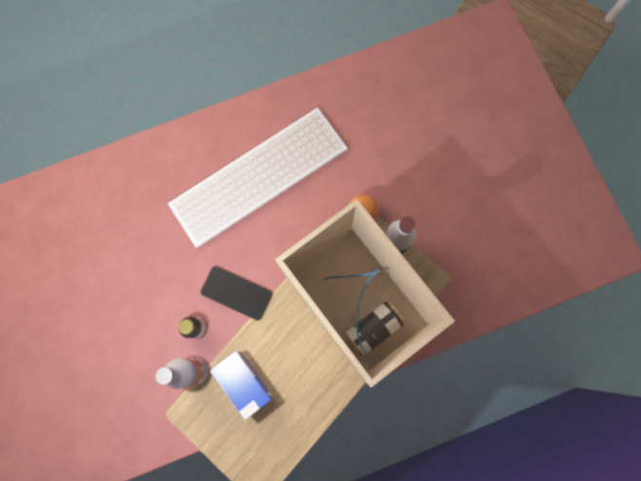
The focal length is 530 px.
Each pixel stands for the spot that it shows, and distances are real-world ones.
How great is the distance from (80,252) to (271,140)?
20.81 inches

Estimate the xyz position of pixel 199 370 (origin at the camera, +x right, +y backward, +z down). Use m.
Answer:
(-0.257, -1.131, 0.275)

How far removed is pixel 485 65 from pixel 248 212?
2.299ft

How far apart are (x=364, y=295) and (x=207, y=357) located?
387 millimetres

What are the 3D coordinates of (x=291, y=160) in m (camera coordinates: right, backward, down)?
(-0.071, -1.291, -0.192)

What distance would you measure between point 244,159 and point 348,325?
0.465m

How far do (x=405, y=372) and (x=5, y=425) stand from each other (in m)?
1.253

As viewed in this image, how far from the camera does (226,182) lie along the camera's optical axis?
1.283 metres

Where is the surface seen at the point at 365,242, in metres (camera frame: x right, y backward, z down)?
(0.102, -1.220, 0.005)

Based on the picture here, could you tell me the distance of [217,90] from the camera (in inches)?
85.12

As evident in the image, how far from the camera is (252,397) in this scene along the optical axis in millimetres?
1127

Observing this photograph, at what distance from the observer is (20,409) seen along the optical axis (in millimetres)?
1201

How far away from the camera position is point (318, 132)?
1304 mm

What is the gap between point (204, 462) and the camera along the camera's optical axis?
1.877m

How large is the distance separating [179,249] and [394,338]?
0.545 meters

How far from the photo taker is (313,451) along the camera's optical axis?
6.163 feet

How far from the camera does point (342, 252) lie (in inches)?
49.46

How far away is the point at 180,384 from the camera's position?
3.451ft
